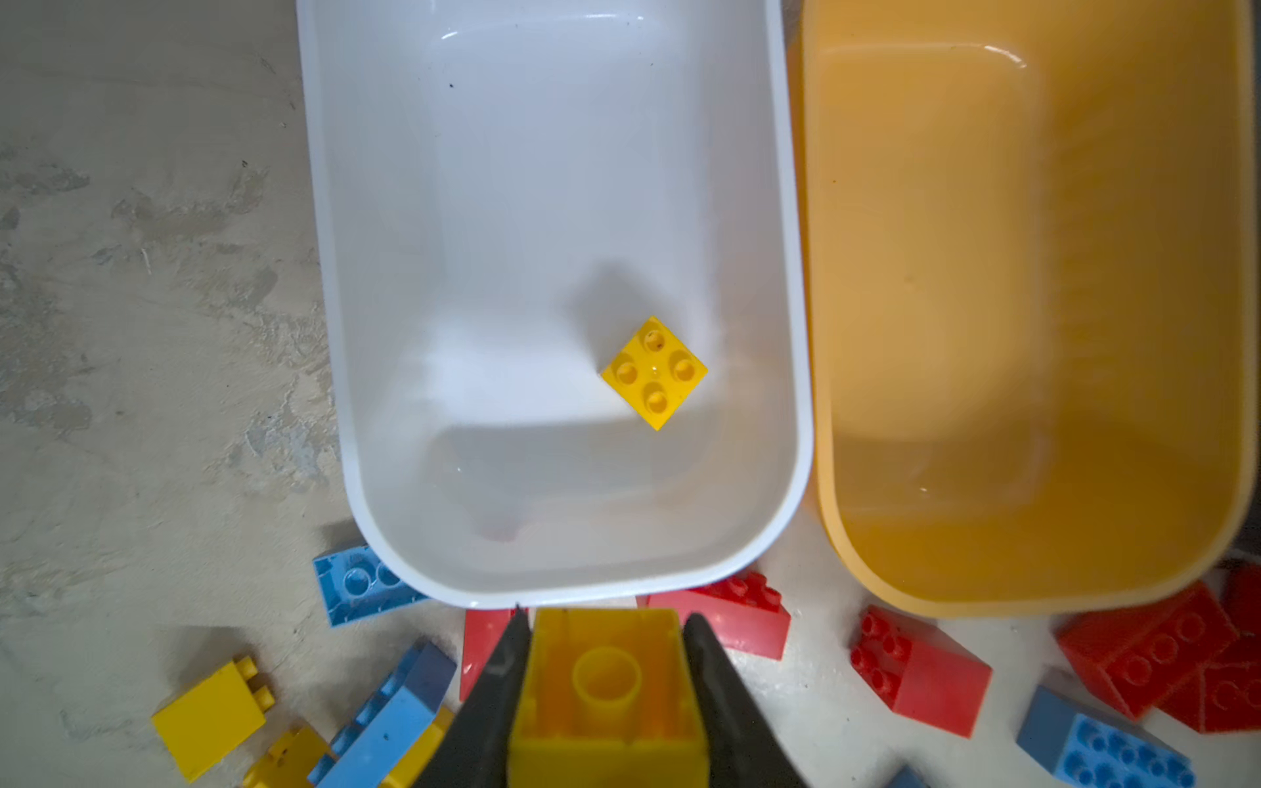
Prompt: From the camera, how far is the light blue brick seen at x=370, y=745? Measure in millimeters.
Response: 186 millimeters or so.

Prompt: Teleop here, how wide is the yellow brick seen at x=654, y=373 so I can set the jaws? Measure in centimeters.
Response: About 3.2 centimeters.

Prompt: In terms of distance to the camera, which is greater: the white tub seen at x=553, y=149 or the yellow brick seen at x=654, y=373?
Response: The white tub is the more distant one.

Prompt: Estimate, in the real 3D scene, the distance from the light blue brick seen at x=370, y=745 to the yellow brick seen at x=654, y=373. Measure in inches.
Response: Close to 7.5 inches.

